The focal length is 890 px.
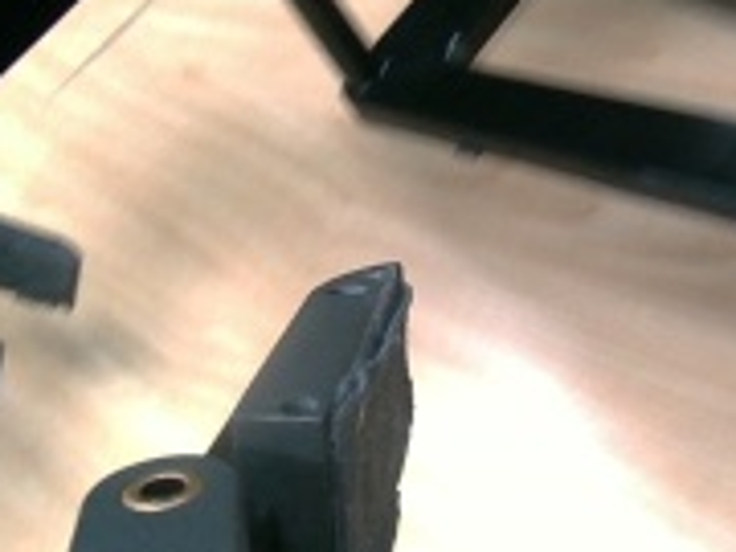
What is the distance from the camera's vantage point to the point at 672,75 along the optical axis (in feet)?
0.916

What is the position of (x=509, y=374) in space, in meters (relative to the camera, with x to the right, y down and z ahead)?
(0.040, 0.027, 0.246)

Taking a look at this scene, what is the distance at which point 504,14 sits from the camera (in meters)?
0.343

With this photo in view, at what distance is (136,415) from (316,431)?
0.263 m

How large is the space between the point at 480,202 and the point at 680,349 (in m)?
0.094

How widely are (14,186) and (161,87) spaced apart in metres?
0.088

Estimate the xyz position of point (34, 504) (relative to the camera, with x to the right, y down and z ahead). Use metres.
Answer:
(-0.109, 0.077, 0.320)

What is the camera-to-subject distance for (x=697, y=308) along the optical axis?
22.5 centimetres

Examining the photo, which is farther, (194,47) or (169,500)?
(194,47)

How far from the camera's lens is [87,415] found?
1.098 feet

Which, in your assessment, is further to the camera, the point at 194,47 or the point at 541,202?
the point at 194,47

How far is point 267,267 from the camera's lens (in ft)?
1.082

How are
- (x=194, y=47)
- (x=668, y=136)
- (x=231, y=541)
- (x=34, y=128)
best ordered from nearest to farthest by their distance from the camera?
(x=231, y=541) → (x=668, y=136) → (x=194, y=47) → (x=34, y=128)

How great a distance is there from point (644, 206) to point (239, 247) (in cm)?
15.8

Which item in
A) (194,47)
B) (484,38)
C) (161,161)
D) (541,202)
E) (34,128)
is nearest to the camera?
(541,202)

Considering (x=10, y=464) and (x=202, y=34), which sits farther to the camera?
(x=202, y=34)

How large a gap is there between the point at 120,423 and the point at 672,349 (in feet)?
0.630

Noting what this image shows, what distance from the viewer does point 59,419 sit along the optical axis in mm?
341

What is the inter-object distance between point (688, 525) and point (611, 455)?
0.090 feet

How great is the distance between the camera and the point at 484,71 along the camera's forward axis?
0.311m

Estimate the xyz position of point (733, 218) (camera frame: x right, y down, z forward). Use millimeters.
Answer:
(100, -16, 230)

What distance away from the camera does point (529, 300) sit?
257 mm

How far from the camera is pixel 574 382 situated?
233 millimetres
